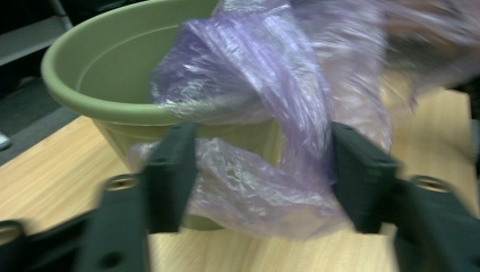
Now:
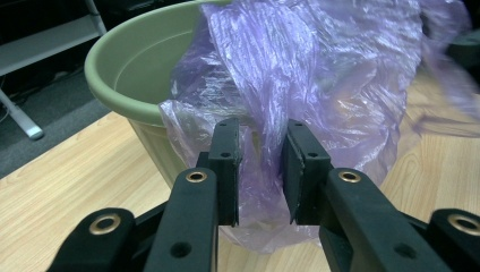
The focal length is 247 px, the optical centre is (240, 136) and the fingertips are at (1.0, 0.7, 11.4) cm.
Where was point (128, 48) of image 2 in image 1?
[91, 47]
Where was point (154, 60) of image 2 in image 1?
[121, 60]
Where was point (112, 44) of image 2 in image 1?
[73, 44]
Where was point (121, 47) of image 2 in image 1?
[83, 46]
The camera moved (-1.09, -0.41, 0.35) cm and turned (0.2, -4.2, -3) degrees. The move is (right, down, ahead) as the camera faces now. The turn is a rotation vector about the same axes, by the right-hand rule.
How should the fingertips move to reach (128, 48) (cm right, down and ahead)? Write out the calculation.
Same point in image 1: (91, 47)
Lens distortion: small
Corrected for the turn = (91, 47) rotated by (-0.2, 4.2, 3) degrees = (119, 45)
Parallax in x = 119 - 128 = -9 px, too small to triangulate
Depth by eye: about 24.1 cm
Right of the camera = (x - centre x) * depth / focal length = (128 - 240) * 24.1 / 247 = -10.9 cm
Down from the camera = (y - centre y) * depth / focal length = (48 - 136) * 24.1 / 247 = -8.6 cm
From the fingertips = (right, down, depth) - fingertips = (-10.9, -8.6, 24.1) - (1.0, 0.7, 11.4) = (-11.9, -9.3, 12.7) cm
Would closing now pinch that exact spot? no
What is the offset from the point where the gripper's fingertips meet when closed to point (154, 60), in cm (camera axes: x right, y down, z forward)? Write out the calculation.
Same point in image 1: (121, 60)
Lens distortion: small
Corrected for the turn = (121, 60) rotated by (-0.2, 4.2, 3) degrees = (147, 58)
Parallax in x = 147 - 154 = -7 px, too small to triangulate
Depth by eye: about 27.3 cm
Right of the camera = (x - centre x) * depth / focal length = (154 - 240) * 27.3 / 247 = -9.5 cm
Down from the camera = (y - centre y) * depth / focal length = (60 - 136) * 27.3 / 247 = -8.4 cm
From the fingertips = (right, down, depth) - fingertips = (-9.5, -8.4, 27.3) - (1.0, 0.7, 11.4) = (-10.5, -9.1, 15.9) cm
Would closing now pinch that exact spot? no
